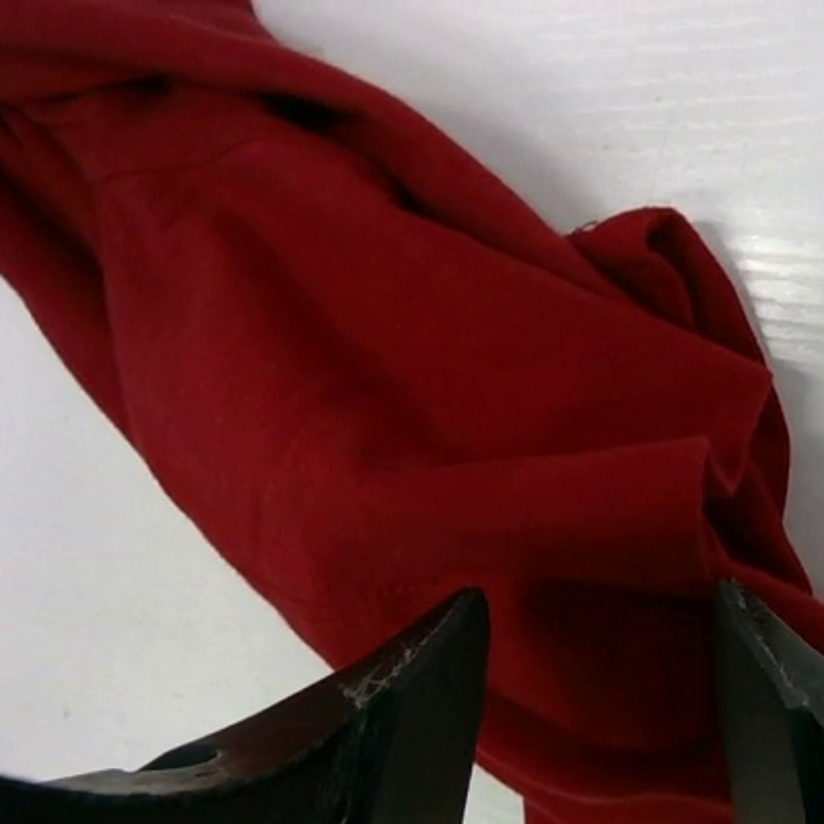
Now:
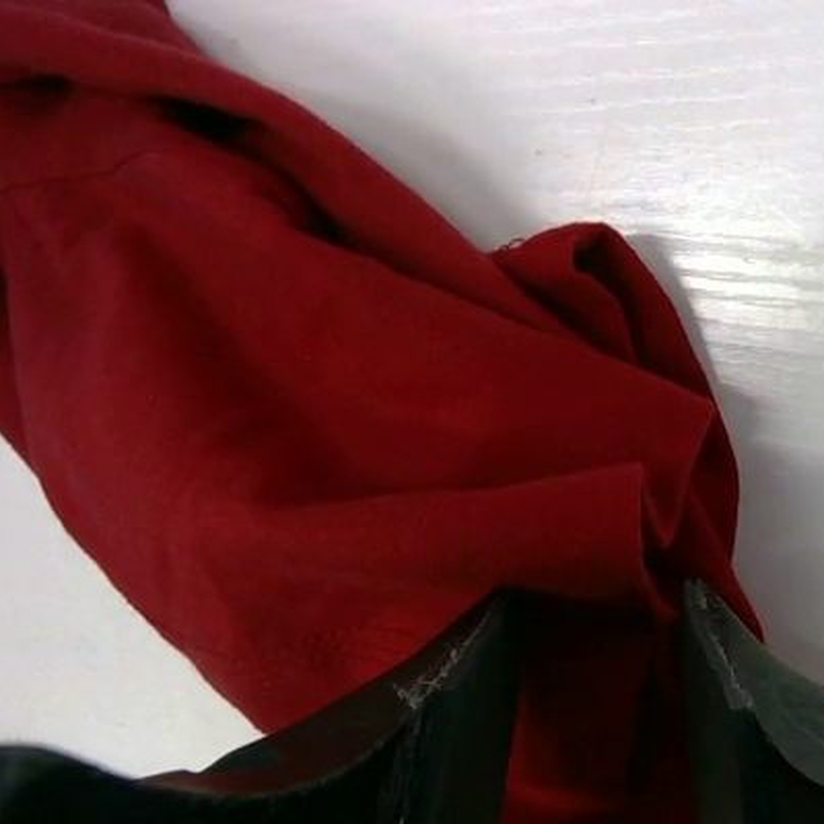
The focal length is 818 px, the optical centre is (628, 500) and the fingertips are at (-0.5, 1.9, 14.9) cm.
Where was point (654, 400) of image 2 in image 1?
[720, 365]
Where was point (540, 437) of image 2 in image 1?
[619, 397]
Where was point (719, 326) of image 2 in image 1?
[774, 304]
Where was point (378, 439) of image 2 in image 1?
[469, 401]
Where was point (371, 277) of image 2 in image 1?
[463, 251]
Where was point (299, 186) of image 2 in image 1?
[390, 174]
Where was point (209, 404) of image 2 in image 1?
[313, 368]
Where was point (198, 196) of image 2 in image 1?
[305, 181]
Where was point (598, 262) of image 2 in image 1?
[666, 244]
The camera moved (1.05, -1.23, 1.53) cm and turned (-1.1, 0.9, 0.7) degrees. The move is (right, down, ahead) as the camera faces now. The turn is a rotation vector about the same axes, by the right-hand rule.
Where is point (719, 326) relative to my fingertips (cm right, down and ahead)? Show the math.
Same point in image 1: (774, 304)
Lens distortion: small
Corrected for the turn = (774, 304) rotated by (1.1, -0.9, -0.7) degrees = (759, 286)
Disparity in x = 759 - 719 = 40 px
Pixels from centre = 759 - 628 = 131 px
Depth = (focal length * move right - pixels from centre * move ahead) / disparity = (818 * 1.05 - 131 * 1.53) / 40 = (858.9 - 200.43) / 40 = 658.47 / 40 = 16.5 cm
Right of the camera = (x - centre x) * depth / focal length = (719 - 628) * 16.5 / 818 = 1.8 cm
Down from the camera = (y - centre y) * depth / focal length = (326 - 500) * 16.5 / 818 = -3.5 cm
Offset = (right, down, depth) - fingertips = (1.8, -3.5, 16.5) - (-0.5, 1.9, 14.9) = (2.3, -5.4, 1.6) cm
Between the fingers? no
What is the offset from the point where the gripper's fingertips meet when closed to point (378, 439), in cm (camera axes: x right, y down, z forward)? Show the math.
Same point in image 1: (469, 401)
Lens distortion: small
Corrected for the turn = (469, 401) rotated by (1.1, -0.9, -0.7) degrees = (454, 387)
Disparity in x = 454 - 378 = 76 px
Pixels from centre = 454 - 628 = -174 px
Depth = (focal length * move right - pixels from centre * move ahead) / disparity = (818 * 1.05 - (-174) * 1.53) / 76 = (858.9 - (-266.22)) / 76 = 1125.12 / 76 = 14.8 cm
Right of the camera = (x - centre x) * depth / focal length = (378 - 628) * 14.8 / 818 = -4.5 cm
Down from the camera = (y - centre y) * depth / focal length = (439 - 500) * 14.8 / 818 = -1.1 cm
Offset = (right, down, depth) - fingertips = (-4.5, -1.1, 14.8) - (-0.5, 1.9, 14.9) = (-4.0, -3.0, -0.1) cm
Between the fingers? no
